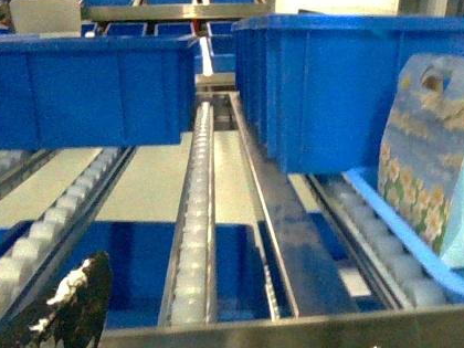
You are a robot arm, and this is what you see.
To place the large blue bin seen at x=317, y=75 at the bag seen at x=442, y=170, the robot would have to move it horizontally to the right in the image.
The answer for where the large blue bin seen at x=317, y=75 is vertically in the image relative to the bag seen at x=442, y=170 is up.
